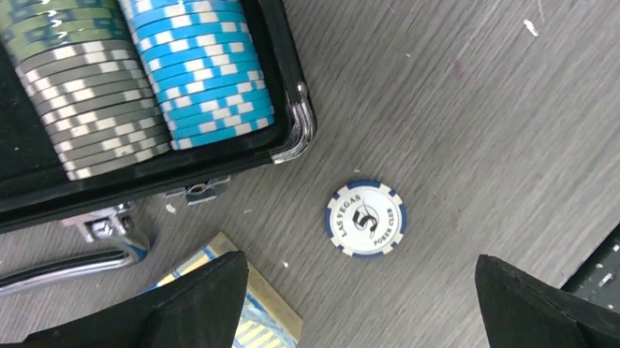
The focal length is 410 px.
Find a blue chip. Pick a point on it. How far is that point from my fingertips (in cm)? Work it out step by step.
Where the fingertips would meet: at (358, 261), depth ~ 14.9 cm
Blue chip: at (230, 133), depth ~ 14.1 cm
Ahead = object depth - fingertip depth = 14.1 - 14.9 = -0.8 cm
Right of the fingertips ~ -4.4 cm
Down from the fingertips ~ -4.6 cm
Distance = sqrt(ahead**2 + right**2 + down**2) = sqrt((-0.8)**2 + (-4.4)**2 + (-4.6)**2) = 6.4 cm
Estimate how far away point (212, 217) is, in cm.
20.0
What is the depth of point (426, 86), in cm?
18.2
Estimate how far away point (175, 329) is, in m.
0.094
